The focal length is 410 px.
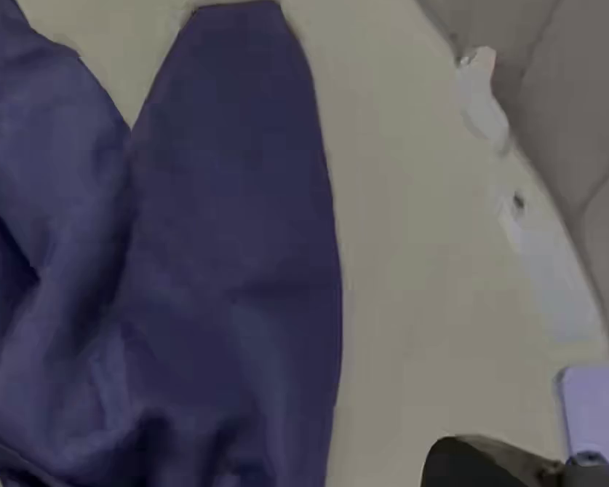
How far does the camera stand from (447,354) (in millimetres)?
259

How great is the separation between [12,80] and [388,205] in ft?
0.989

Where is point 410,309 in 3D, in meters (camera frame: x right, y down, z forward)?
(0.071, 0.042, 0.269)

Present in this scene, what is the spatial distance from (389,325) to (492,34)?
396 millimetres

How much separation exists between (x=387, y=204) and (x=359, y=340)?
115 mm

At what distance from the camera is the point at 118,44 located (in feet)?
1.097

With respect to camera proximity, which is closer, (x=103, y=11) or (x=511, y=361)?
(x=511, y=361)

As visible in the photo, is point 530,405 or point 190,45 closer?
point 530,405

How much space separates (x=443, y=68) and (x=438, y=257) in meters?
0.310

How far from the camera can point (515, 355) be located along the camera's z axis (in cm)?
27.7

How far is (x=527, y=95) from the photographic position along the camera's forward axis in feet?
1.326

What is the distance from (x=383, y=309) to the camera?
26.1 centimetres

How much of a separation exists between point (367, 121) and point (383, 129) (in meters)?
0.016

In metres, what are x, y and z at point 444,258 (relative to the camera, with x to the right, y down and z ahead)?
(0.105, 0.010, 0.304)

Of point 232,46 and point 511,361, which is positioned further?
point 232,46

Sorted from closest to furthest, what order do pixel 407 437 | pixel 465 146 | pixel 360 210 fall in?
pixel 407 437 < pixel 360 210 < pixel 465 146

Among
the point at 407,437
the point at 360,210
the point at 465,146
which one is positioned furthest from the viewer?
the point at 465,146

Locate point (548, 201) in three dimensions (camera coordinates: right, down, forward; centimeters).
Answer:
(25.8, -4.2, 39.2)

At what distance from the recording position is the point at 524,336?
0.289 m

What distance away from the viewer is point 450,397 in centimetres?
24.3

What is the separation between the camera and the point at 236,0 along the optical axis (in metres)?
0.445

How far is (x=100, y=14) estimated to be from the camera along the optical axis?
36.1 centimetres

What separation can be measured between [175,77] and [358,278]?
216mm
